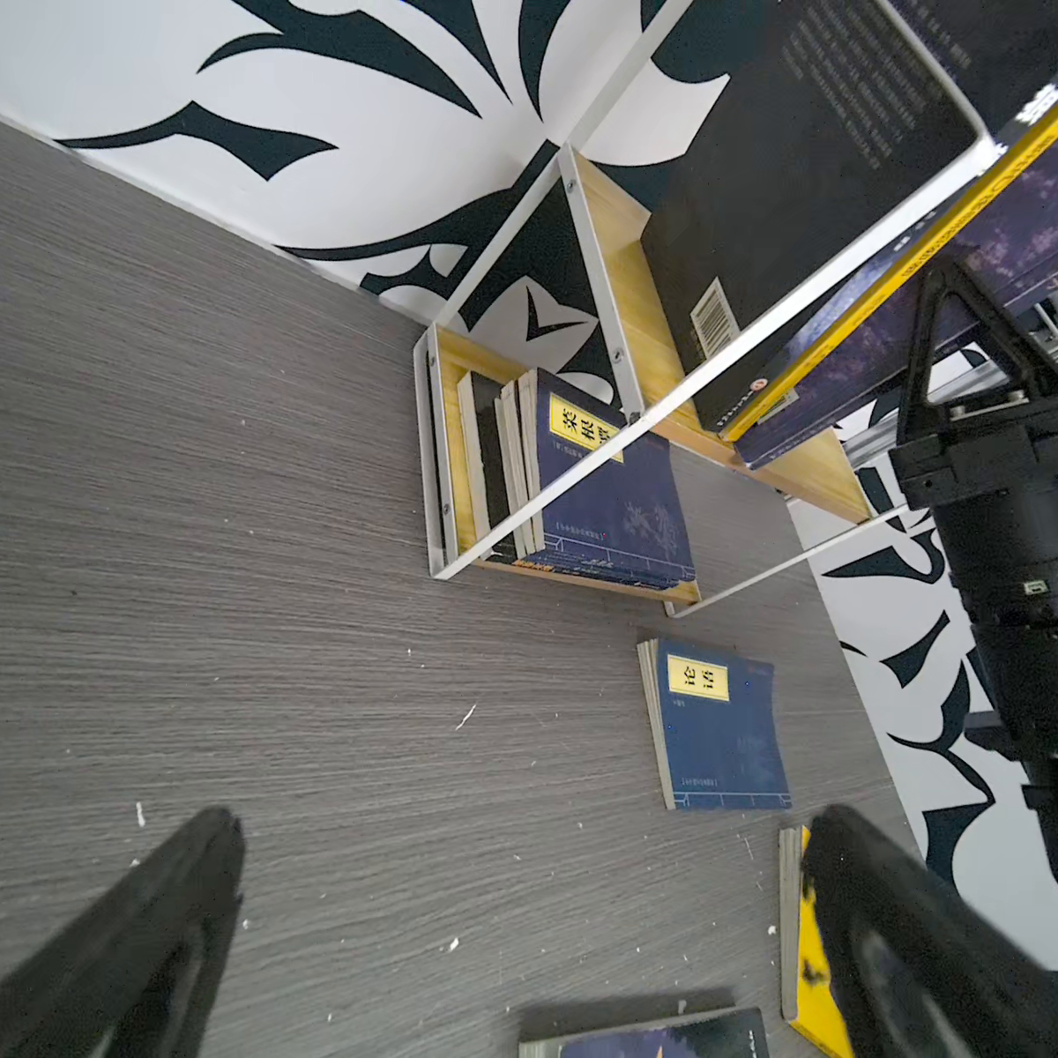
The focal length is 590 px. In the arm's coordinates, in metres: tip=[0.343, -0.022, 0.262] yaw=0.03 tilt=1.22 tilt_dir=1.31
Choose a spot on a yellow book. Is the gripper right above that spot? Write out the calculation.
Yellow book: at (960, 211)
Where the gripper would land: (154, 946)
Offset right in the image ≈ 0.136 m
Offset up in the image ≈ 0.199 m
Image right, in the arm's axes = (cos(yaw), sin(yaw)) = (cos(0.03), sin(0.03)) = (1.000, 0.030)
Image up, in the arm's axes = (-sin(yaw), cos(yaw)) = (-0.030, 1.000)
Move = offset right · image right + offset up · image up = 0.136 · (1.000, 0.030) + 0.199 · (-0.030, 1.000) = (0.130, 0.203) m
Target = tip + move = (0.343, -0.022) + (0.130, 0.203) = (0.473, 0.181) m
Length of the move = √(0.130² + 0.203²) = 0.241 m
Lined up (within 0.02 m)? 0.241 ≥ 0.02, so no
